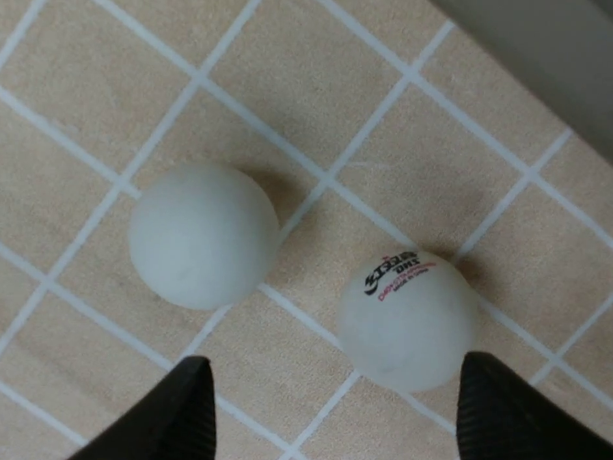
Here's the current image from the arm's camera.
A grasp on the table tennis ball at <205, 223> requires a jaw opening of about 3.7 cm.
